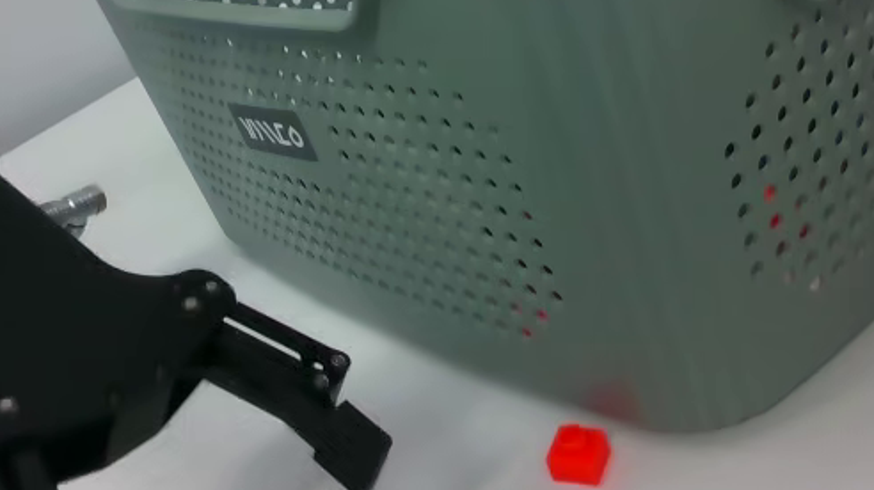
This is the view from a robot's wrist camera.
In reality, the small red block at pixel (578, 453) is 1.8 cm wide.
